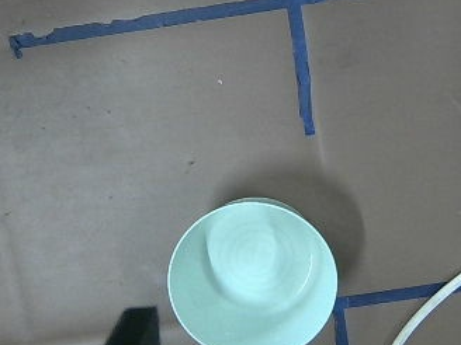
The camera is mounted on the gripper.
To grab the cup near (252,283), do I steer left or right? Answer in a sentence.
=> Relative to the gripper, the cup near (252,283) is on the left.
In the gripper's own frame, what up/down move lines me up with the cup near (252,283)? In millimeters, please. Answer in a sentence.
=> The TCP, moving up or down in gripper coordinates to center on the cup near (252,283), needs to go 126 mm down.
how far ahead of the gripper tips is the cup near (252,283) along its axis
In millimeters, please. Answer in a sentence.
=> Measured along the approach axis, the fingertips are short of the cup near (252,283) by 327 mm.
